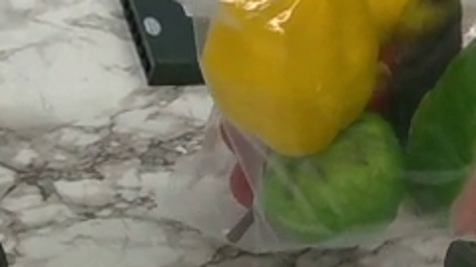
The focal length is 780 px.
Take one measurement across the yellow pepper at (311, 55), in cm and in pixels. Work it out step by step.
Real span ≈ 7.9 cm
Edges: (202, 66), (376, 49)
Apparent span = √((376 - 202)² + (66 - 49)²) = 175 px
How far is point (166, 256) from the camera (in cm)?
51.5
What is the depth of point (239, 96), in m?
0.349
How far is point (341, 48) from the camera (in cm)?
33.3
